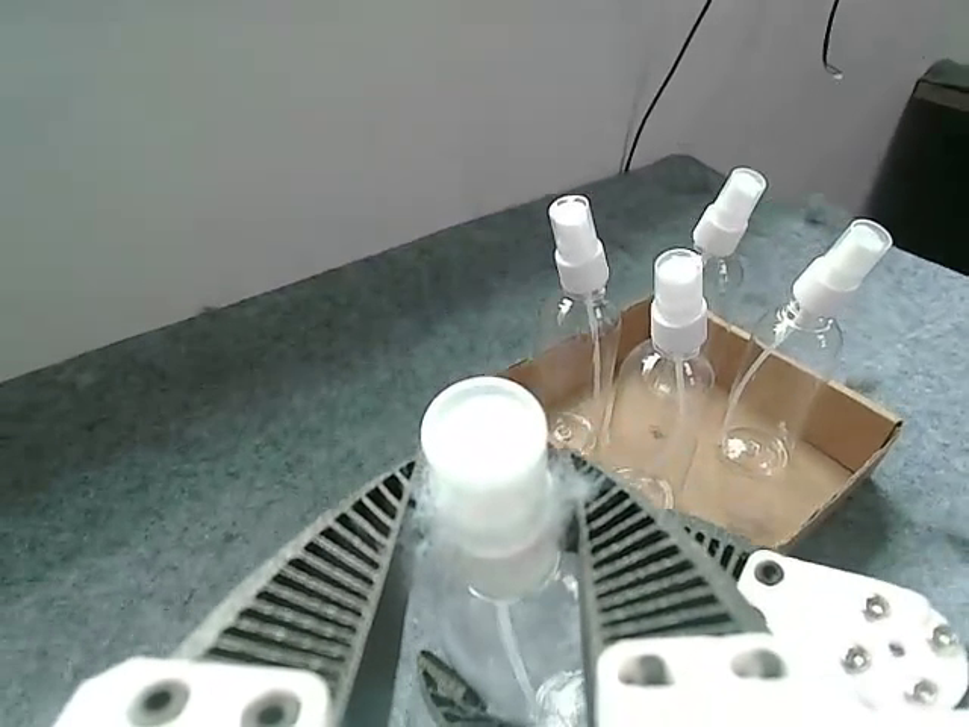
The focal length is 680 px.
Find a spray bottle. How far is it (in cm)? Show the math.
Position in the image: (663, 382)
Edge pixels: (622, 364), (710, 388)
Span in pixels = √((710 - 622)² + (388 - 364)²) = 91 px
True span ≈ 3.9 cm
Distance from the camera = focal length × true span / span in pixels = 680 × 3.9 / 91 = 29.1 cm
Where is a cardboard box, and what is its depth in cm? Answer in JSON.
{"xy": [850, 432], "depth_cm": 37.5}
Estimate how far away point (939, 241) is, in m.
1.154
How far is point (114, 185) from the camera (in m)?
0.398
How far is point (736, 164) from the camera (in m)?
0.824
